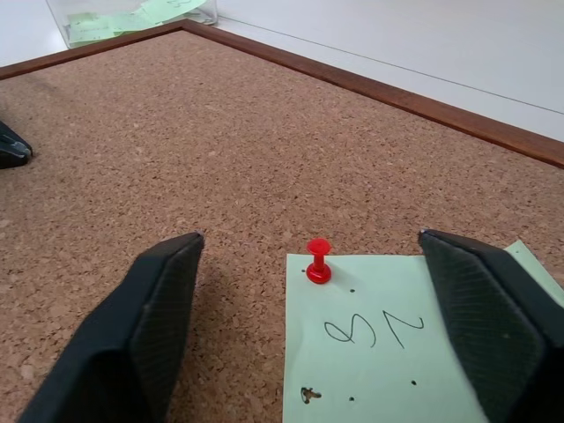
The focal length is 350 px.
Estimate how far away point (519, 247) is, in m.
0.112
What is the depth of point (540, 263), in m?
0.108
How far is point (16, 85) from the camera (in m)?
0.222
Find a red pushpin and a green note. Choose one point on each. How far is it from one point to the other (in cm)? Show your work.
Red pushpin: pixel (317, 261), depth ≈ 10.2 cm
Green note: pixel (387, 352), depth ≈ 8.8 cm
Gap across the image ≈ 2.7 cm
Depth gap = 10.2 - 8.8 = 1.4 cm
Distance = sqrt(gap across the image^2 + depth gap^2) = sqrt(2.7^2 + 1.4^2) = 3.0 cm
